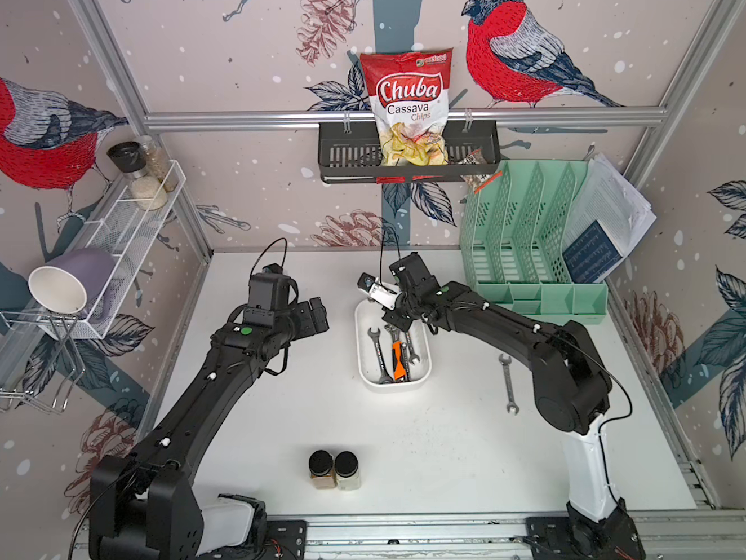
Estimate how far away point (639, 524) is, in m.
0.776
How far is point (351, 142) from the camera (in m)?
0.962
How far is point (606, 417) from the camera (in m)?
0.573
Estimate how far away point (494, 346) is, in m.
0.638
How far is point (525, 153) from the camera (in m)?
1.068
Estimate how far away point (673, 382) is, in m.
0.963
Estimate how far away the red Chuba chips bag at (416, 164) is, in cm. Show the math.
Edges: (385, 164), (446, 164)
Physical span ≈ 13.4 cm
Span in pixels = 446 − 385 = 61 px
Focal length ≈ 410 px
Depth = focal length × physical span / span in pixels = 410 × 13.4 / 61 = 90.1 cm
